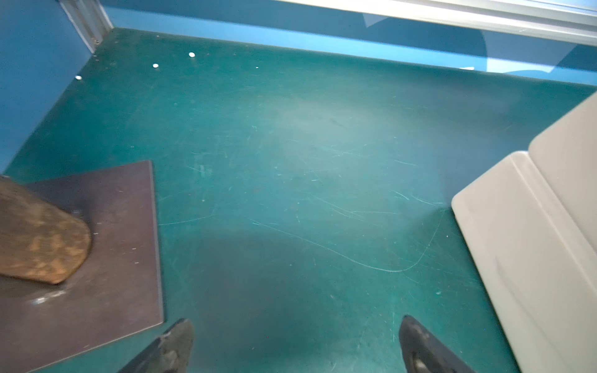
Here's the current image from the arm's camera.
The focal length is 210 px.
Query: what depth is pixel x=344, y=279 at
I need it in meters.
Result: 0.173
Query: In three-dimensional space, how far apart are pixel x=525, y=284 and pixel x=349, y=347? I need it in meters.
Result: 0.135
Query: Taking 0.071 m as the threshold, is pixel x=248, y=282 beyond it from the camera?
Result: yes
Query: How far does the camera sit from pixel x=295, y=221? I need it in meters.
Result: 0.193
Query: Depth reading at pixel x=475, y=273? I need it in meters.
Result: 0.188
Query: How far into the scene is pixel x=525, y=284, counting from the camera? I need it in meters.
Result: 0.152
